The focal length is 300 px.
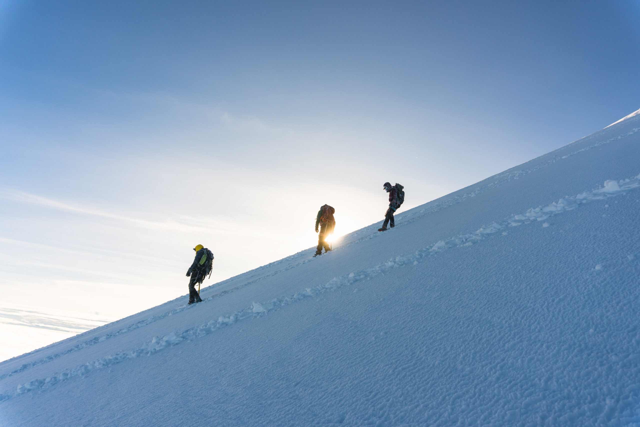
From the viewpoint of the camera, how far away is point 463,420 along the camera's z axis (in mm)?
1572

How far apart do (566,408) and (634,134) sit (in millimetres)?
12250

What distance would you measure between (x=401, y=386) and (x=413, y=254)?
3.49 meters

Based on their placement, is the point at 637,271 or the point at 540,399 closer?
the point at 540,399

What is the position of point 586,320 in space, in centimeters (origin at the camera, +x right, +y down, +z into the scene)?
(180, 72, 204)

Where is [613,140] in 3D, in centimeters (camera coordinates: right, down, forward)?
(970, -241, 998)

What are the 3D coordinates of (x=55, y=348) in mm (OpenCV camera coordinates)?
(-7458, 3812, 8523)

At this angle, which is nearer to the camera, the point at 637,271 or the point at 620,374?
the point at 620,374

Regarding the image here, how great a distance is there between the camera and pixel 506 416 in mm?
1535

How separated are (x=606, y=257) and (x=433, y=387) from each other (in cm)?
224

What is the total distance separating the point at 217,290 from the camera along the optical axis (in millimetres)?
10930

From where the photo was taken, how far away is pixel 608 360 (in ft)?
5.45

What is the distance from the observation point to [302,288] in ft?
18.6

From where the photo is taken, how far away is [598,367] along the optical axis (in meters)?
1.64

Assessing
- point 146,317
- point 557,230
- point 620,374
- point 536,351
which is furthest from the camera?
point 146,317

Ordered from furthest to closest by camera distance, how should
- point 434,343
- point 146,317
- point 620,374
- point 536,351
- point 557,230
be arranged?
point 146,317 > point 557,230 > point 434,343 > point 536,351 > point 620,374

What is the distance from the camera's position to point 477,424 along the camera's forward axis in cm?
153

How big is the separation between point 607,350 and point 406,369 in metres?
1.15

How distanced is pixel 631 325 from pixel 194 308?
8.06 m

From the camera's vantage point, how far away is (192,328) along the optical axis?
4988 mm

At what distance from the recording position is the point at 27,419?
309 centimetres

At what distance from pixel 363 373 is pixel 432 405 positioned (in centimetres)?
57

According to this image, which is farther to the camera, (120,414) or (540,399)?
(120,414)
